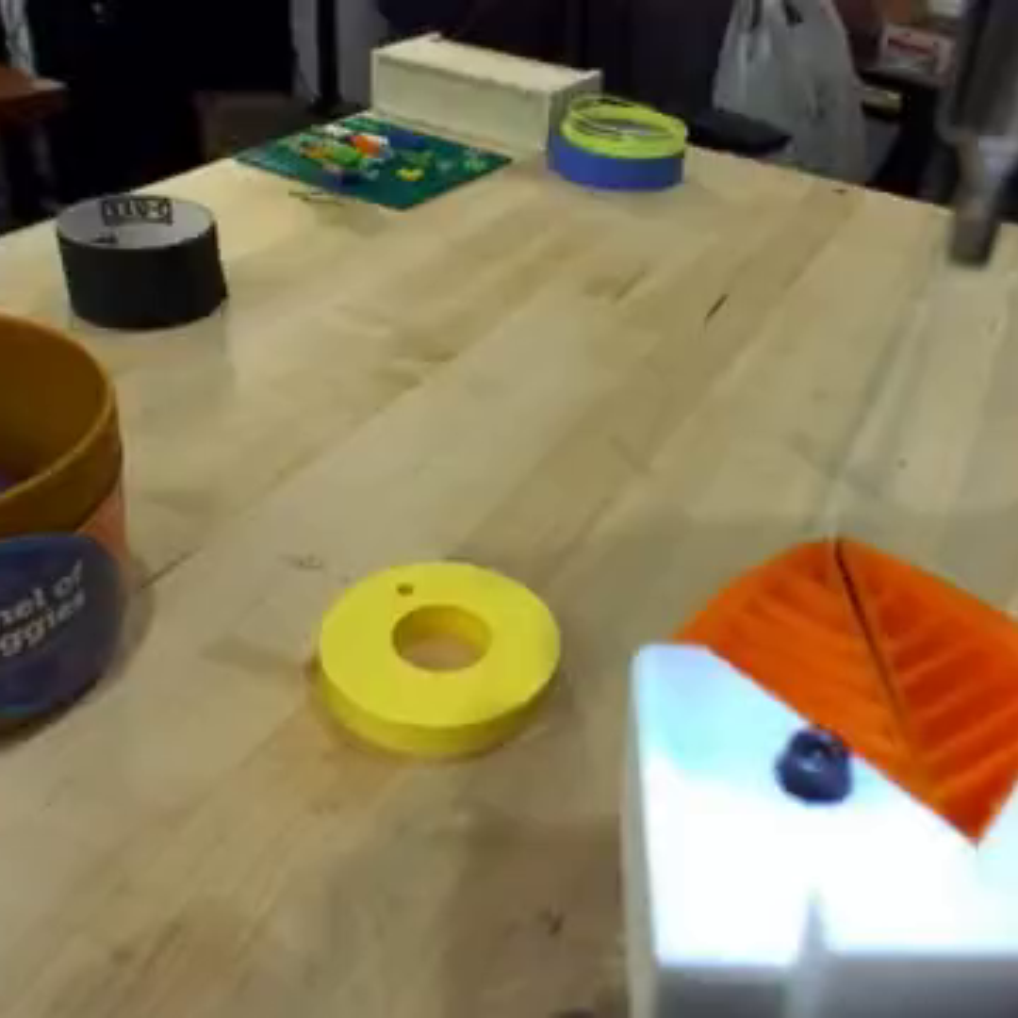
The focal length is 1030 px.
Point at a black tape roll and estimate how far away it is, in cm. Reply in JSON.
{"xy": [139, 261], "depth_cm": 57.0}
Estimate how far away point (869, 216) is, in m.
0.883
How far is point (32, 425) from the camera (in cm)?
39.5
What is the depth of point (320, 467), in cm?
49.5
